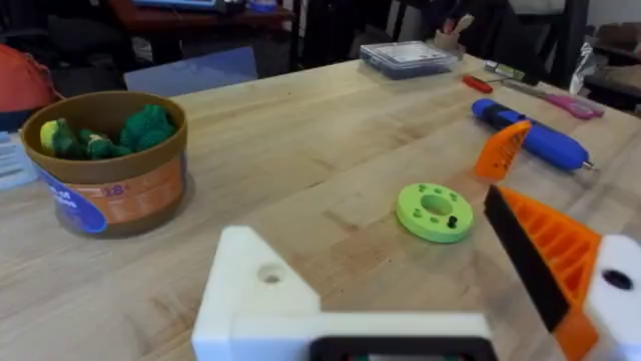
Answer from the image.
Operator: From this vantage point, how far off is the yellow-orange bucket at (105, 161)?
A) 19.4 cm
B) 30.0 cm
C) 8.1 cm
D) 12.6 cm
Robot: B) 30.0 cm
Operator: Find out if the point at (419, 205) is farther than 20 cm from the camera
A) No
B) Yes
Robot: B) Yes
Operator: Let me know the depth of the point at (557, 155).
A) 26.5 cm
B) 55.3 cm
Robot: B) 55.3 cm
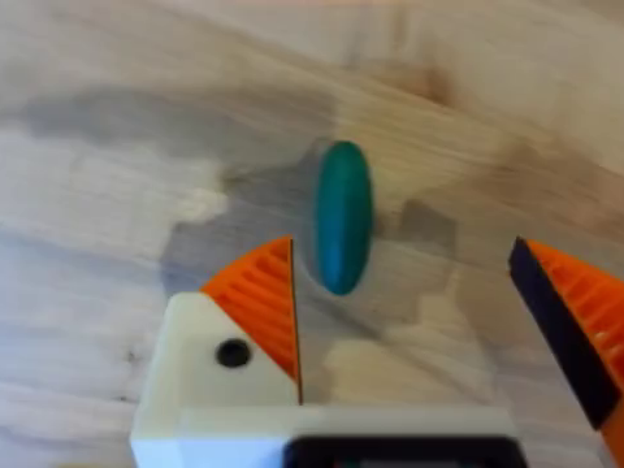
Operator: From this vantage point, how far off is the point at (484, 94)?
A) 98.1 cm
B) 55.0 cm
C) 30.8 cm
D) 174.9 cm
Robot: C) 30.8 cm
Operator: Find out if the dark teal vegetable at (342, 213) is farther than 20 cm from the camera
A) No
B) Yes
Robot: B) Yes
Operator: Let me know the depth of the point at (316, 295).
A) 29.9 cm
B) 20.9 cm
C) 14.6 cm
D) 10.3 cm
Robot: A) 29.9 cm
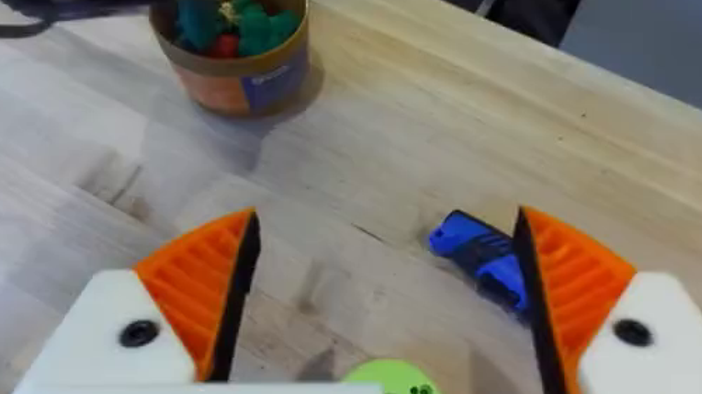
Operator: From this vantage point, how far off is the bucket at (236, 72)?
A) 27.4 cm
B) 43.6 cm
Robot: B) 43.6 cm
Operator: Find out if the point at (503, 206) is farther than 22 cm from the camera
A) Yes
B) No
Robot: A) Yes
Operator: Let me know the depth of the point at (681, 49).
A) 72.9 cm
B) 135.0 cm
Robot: B) 135.0 cm
